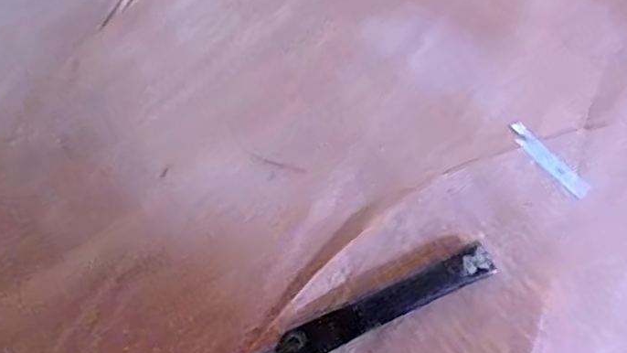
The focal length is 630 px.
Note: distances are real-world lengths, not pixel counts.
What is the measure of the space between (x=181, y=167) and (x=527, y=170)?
243mm

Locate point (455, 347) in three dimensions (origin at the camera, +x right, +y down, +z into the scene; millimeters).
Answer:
(89, 108, 402)

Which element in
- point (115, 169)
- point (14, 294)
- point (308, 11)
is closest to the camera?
point (14, 294)

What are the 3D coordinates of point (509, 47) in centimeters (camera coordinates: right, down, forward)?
(14.6, -9.7, 48.7)

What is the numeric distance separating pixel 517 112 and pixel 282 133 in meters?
0.170

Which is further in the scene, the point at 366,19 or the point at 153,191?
the point at 366,19

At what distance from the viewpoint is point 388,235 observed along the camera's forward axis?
42.8cm

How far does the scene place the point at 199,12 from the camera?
1.597 ft

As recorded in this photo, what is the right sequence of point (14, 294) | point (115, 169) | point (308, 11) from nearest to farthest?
point (14, 294) → point (115, 169) → point (308, 11)

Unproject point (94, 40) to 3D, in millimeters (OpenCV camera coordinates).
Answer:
(-168, -104, 480)

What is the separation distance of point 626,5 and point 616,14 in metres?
0.012

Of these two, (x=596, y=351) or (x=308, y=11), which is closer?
(x=596, y=351)

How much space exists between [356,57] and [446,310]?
196 millimetres

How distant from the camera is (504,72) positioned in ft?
1.570

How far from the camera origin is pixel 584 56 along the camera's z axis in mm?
486

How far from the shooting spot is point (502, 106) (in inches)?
18.47

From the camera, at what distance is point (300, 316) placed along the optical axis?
40.7cm

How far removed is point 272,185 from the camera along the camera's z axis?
0.440 meters

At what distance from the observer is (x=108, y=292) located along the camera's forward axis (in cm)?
40.6

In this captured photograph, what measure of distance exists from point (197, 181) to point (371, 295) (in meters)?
0.142

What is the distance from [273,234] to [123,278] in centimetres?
10.3

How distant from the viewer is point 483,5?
49.9 centimetres

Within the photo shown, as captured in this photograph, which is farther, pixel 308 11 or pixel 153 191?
pixel 308 11
